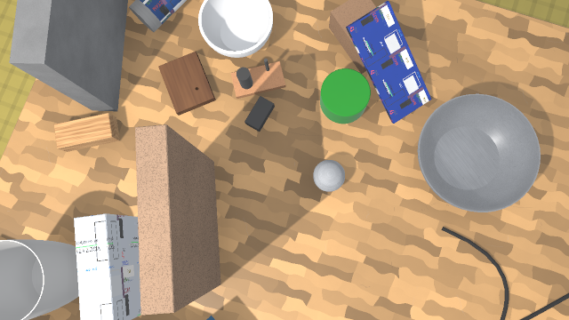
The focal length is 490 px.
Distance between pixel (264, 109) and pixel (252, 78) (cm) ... 5
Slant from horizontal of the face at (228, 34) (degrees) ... 0
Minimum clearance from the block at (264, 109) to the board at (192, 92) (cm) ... 5
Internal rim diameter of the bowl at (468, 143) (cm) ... 14
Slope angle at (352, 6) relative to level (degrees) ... 0
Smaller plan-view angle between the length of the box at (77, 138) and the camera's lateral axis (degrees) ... 12
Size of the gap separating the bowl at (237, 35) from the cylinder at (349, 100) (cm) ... 9
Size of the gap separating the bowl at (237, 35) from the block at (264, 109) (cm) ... 5
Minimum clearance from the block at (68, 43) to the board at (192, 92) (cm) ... 5
